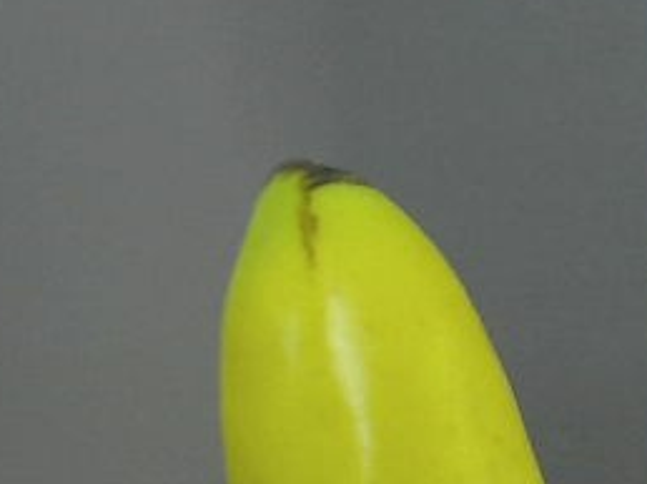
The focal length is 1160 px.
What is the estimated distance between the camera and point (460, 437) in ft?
0.465

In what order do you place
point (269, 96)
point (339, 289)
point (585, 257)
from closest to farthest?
1. point (339, 289)
2. point (585, 257)
3. point (269, 96)

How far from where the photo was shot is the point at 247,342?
0.148 metres

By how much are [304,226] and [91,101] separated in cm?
31.9

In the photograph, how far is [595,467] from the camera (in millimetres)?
384

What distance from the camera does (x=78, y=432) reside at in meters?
0.444

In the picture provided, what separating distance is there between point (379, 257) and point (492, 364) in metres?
0.021

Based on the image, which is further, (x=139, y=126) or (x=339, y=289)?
(x=139, y=126)

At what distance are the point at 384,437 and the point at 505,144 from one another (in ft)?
0.909

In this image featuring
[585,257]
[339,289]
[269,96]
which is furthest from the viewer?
[269,96]

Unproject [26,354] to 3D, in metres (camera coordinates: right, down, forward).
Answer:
(-0.116, 0.044, 0.454)

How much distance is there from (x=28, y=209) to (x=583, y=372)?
223mm

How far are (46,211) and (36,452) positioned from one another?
0.308 ft

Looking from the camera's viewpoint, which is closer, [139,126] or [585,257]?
[585,257]

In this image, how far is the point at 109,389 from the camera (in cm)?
44.2

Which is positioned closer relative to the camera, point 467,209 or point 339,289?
point 339,289

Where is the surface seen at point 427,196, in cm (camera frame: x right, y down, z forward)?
(3.7, -1.6, 41.1)

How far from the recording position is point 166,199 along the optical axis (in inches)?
17.37

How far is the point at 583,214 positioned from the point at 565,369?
0.053m

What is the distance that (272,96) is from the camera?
1.417 ft

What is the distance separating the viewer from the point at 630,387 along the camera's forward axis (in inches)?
15.07

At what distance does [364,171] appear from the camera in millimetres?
418

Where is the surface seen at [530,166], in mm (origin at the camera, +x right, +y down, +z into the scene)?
(72, -26, 400)
